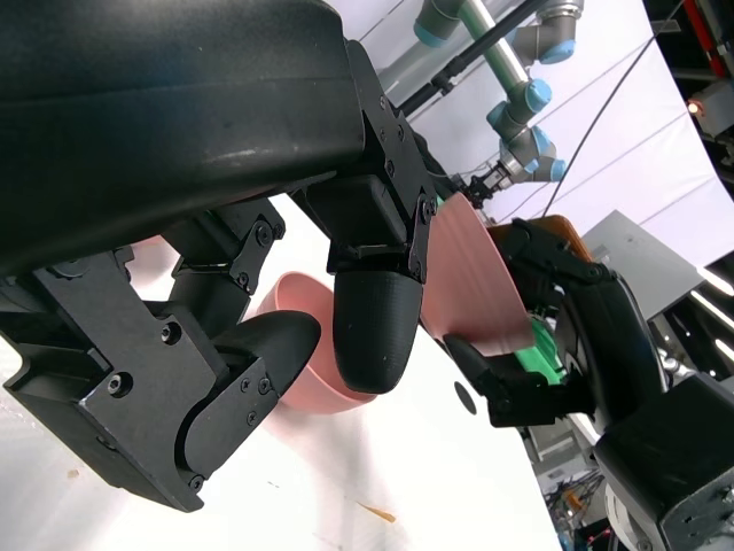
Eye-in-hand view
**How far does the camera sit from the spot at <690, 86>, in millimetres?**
4066

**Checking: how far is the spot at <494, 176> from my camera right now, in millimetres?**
1403

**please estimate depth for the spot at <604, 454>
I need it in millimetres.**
159

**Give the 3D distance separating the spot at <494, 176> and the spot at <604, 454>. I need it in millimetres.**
1331

